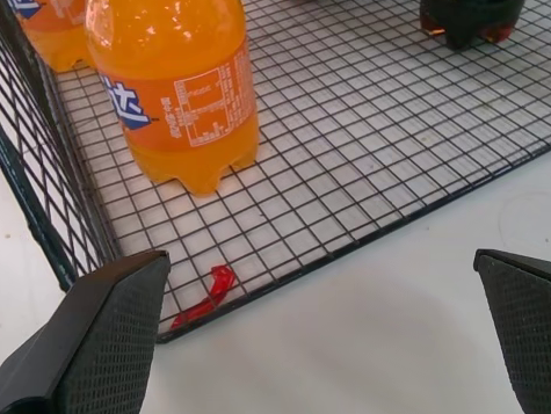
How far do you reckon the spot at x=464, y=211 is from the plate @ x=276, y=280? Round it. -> This photo doesn't show any plate.
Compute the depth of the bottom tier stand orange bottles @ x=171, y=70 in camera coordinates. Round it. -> about 17 centimetres
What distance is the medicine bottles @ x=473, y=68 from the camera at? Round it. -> No medicine bottles in view, so I can't say.
